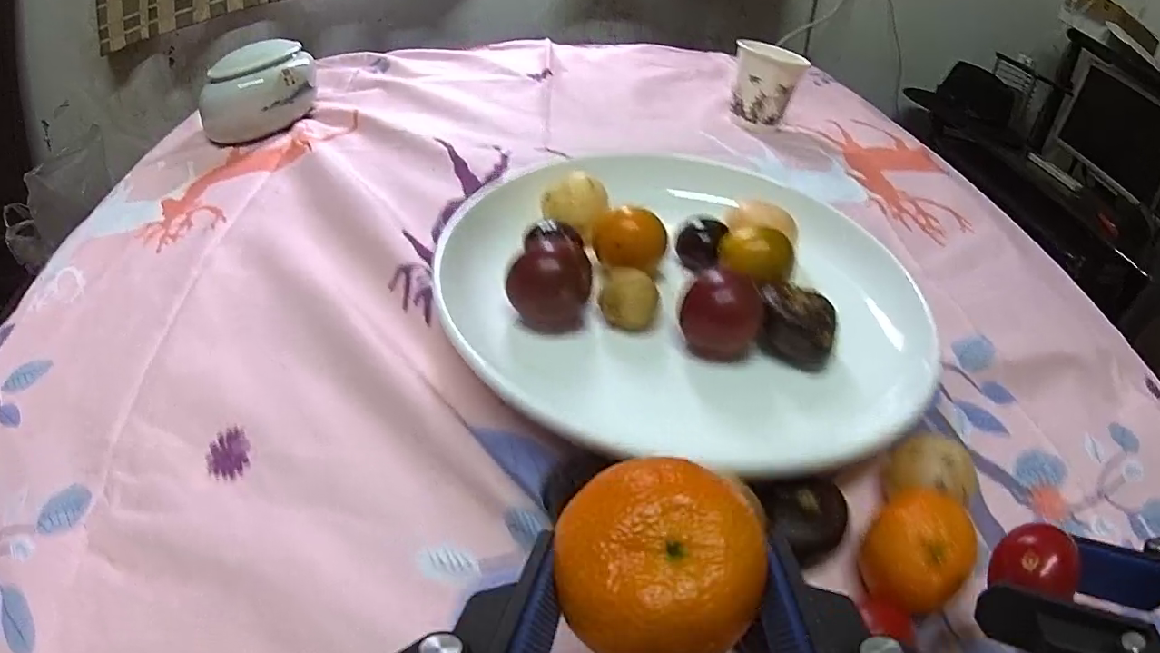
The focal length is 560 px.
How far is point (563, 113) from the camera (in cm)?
47.5
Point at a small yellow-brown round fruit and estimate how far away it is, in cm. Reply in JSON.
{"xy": [625, 293], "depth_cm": 25.4}
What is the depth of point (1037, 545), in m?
0.129
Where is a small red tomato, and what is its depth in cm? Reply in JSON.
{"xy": [1039, 556], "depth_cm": 12.6}
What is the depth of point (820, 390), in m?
0.260
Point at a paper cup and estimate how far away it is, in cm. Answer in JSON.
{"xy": [767, 73], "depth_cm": 45.5}
